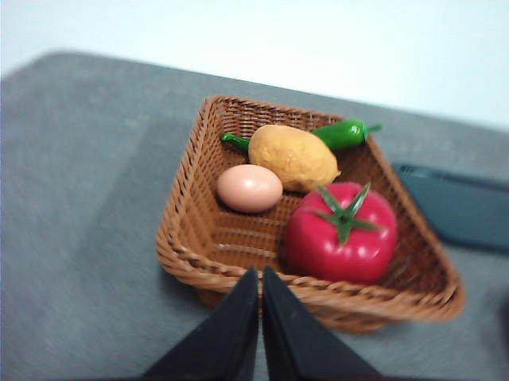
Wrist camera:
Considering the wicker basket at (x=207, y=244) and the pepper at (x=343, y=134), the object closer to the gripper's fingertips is the wicker basket.
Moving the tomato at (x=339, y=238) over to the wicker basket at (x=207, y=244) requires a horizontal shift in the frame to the left.
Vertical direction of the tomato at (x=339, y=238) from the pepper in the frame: down
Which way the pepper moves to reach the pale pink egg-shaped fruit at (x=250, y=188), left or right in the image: left.
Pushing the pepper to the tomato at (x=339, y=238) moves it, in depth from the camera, closer
